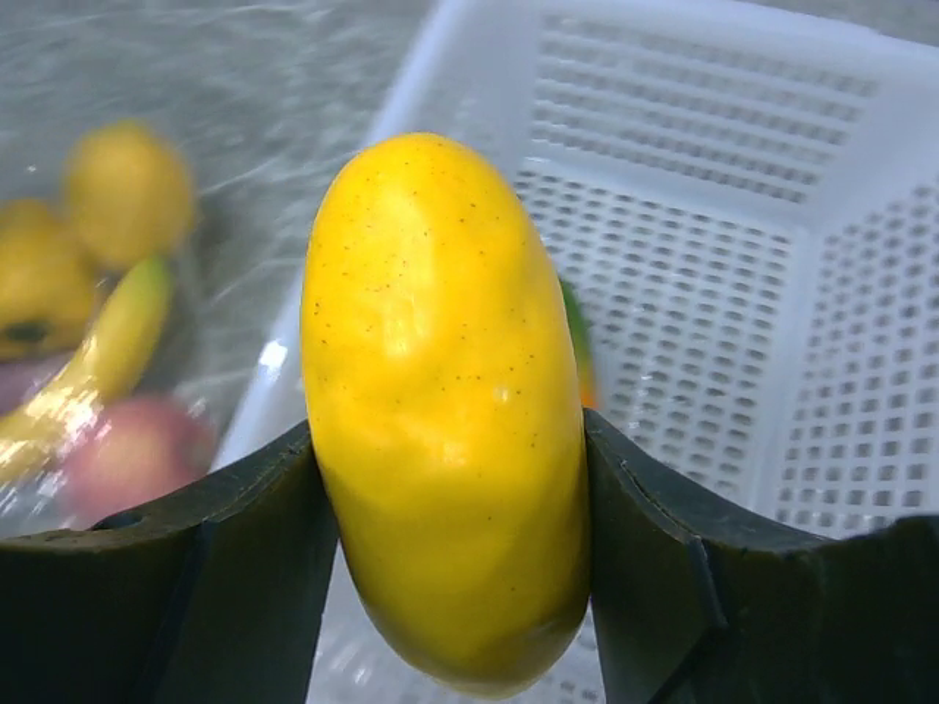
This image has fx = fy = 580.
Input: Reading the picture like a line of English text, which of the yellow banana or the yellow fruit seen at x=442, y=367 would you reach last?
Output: The yellow fruit
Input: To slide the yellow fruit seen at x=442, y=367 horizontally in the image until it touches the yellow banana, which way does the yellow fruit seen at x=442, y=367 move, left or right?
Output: Left
